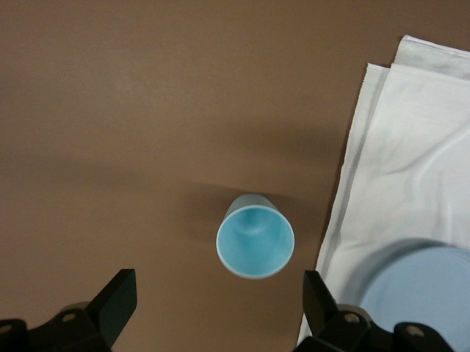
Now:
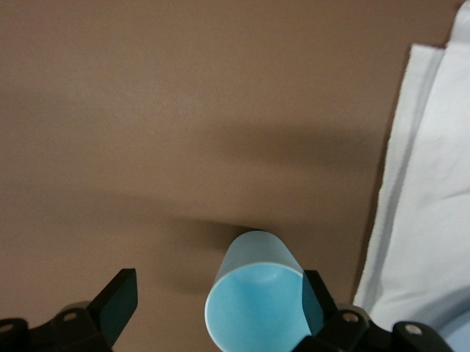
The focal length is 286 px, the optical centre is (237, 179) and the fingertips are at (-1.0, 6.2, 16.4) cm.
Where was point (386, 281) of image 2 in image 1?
[344, 234]
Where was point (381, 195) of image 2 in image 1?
[342, 171]
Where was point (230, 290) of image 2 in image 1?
[232, 233]
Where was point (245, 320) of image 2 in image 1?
[243, 251]
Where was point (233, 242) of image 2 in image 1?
[234, 200]
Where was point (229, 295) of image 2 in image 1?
[232, 236]
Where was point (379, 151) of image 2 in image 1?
[342, 138]
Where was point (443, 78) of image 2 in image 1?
[388, 88]
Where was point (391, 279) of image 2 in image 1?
[347, 233]
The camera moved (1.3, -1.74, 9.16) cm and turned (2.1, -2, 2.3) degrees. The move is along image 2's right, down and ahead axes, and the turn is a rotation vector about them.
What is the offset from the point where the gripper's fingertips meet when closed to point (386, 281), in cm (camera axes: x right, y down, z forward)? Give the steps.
In image 1: (344, 234)
Lens distortion: small
Corrected for the turn = (344, 234) rotated by (-2.1, 2, -2.3) degrees = (359, 241)
Parallax in y = 241 - 281 = -40 px
Pixels from centre = 241 - 179 = 62 px
Depth = (focal length · move down - pixels from centre · move ahead) / parallax = (286 · (-1.74) - 62 · 9.16) / (-40) = (-497.64 - 567.92) / (-40) = -1065.56 / (-40) = 26.6 cm
Right of the camera ≈ 14.1 cm
Down from the camera ≈ 9.6 cm
Offset = (right, down, depth) - fingertips = (14.1, 9.6, 26.6) - (-1.0, 6.2, 16.4) = (15.1, 3.4, 10.2) cm
Between the fingers? no
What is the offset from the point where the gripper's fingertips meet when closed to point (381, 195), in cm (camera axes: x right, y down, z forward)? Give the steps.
In image 1: (342, 171)
Lens distortion: small
Corrected for the turn = (342, 171) rotated by (-2.1, 2, -2.3) degrees = (353, 177)
Parallax in x = 353 - 381 = -28 px
Pixels from centre = 353 - 237 = 116 px
Depth = (focal length · move right - pixels from centre · move ahead) / parallax = (286 · 1.3 - 116 · 9.16) / (-28) = (371.8 - 1062.56) / (-28) = -690.76 / (-28) = 24.7 cm
Right of the camera = (x - centre x) · depth / focal length = (381 - 237) · 24.7 / 286 = 12.4 cm
Down from the camera = (y - centre y) · depth / focal length = (195 - 179) · 24.7 / 286 = 1.4 cm
Offset = (right, down, depth) - fingertips = (12.4, 1.4, 24.7) - (-1.0, 6.2, 16.4) = (13.4, -4.8, 8.3) cm
Between the fingers? no
